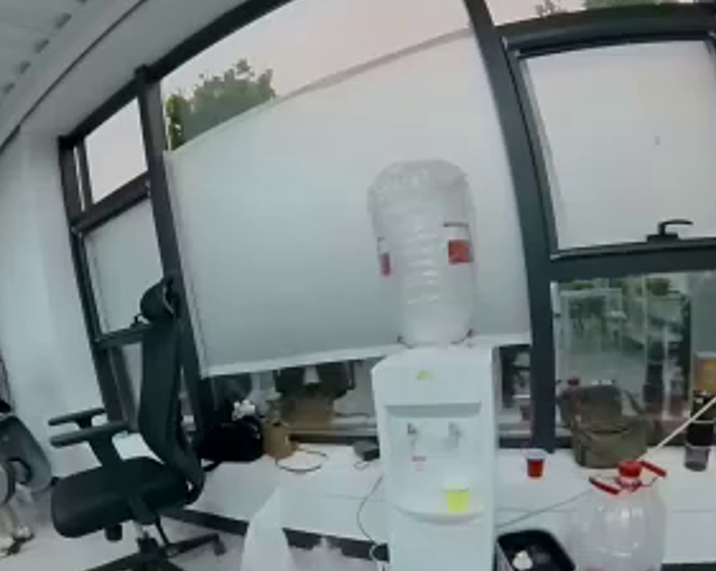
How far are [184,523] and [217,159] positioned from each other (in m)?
1.94

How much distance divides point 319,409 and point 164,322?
2.893 feet

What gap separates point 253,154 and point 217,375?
46.37 inches

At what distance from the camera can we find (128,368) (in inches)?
89.71

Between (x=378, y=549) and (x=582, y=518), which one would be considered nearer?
(x=582, y=518)

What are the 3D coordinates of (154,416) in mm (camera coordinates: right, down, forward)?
(-746, 461, 1222)

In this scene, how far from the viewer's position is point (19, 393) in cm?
226.9

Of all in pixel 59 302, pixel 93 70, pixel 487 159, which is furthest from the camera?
pixel 59 302

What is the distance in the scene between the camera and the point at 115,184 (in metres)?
2.24

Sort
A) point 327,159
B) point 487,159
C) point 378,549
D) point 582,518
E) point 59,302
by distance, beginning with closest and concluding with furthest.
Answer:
1. point 582,518
2. point 378,549
3. point 487,159
4. point 327,159
5. point 59,302

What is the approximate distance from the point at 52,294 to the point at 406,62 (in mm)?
2423

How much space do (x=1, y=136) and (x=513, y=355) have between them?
3484mm

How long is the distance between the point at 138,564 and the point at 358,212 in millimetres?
1725

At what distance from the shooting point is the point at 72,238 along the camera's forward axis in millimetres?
2298

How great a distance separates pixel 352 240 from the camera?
5.611 feet

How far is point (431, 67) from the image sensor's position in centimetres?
159.5

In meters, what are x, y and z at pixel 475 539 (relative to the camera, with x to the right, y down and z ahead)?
(0.351, 0.658, 0.902)

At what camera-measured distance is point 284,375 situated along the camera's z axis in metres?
1.87

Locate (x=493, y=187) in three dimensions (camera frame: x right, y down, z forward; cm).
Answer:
(51.3, -38.0, 152.2)

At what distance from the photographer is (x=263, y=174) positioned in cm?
184.5

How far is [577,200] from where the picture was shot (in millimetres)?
1403

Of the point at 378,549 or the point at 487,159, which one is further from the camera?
the point at 487,159

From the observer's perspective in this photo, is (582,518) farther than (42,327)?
No
